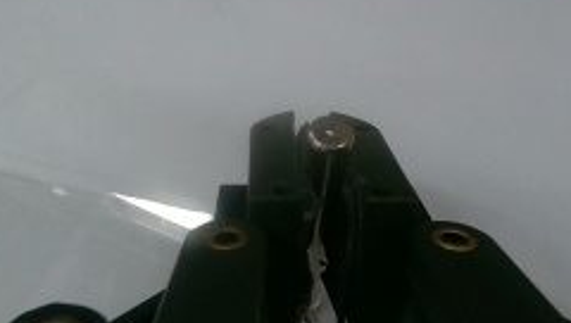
Is the point at 27,210 nearer than 6 centimeters to the camera or not? Answer in JSON. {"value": false}
Where along the depth axis is the point at 98,112, counting from the camera, in cm? Answer in JSON. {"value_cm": 16.3}
What distance is the point at 293,65 from the camera at, in cm? Answer in JSON. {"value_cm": 17.4}
